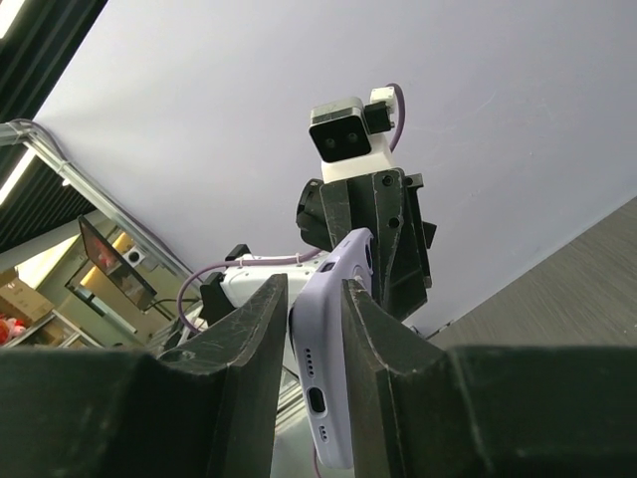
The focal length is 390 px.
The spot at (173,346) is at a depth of 34 inches.
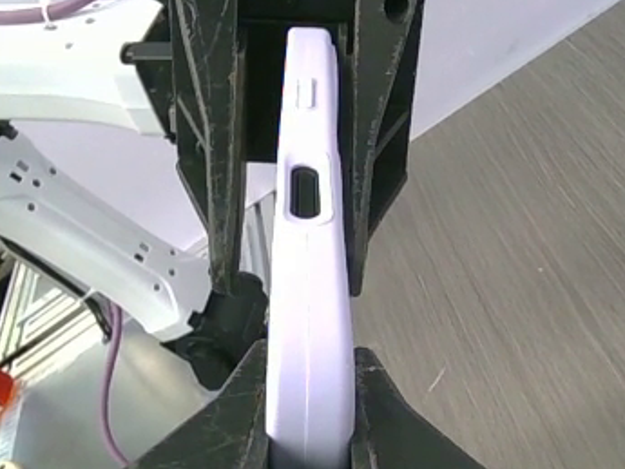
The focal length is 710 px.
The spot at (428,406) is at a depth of 22 inches.
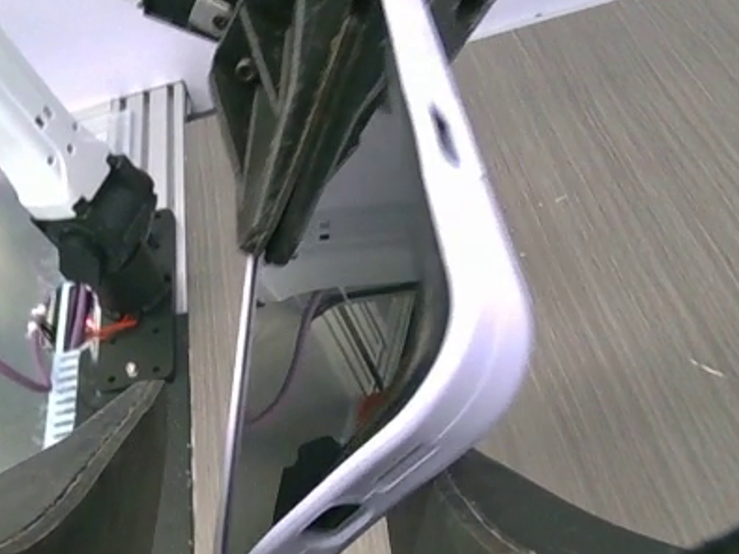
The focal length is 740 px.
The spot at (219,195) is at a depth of 28 inches.
